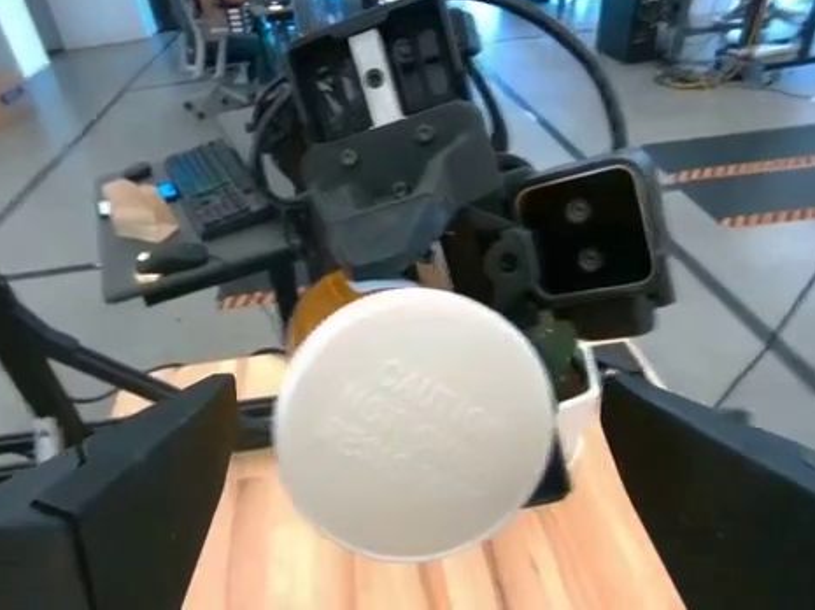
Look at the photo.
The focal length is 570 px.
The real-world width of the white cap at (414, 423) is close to 0.045 meters.
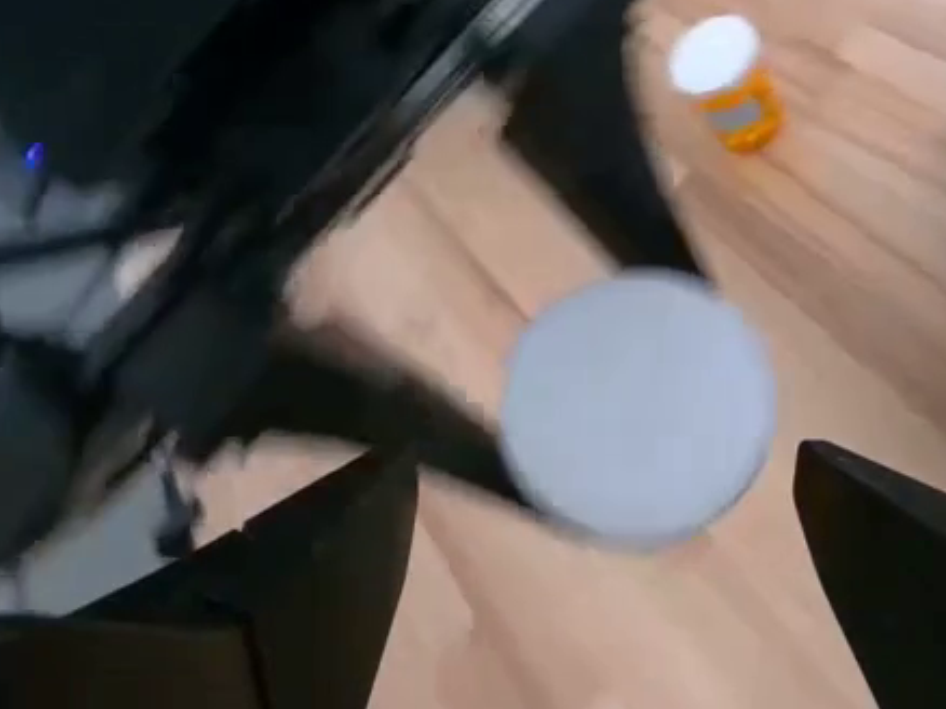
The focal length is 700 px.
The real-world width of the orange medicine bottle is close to 0.039 meters.
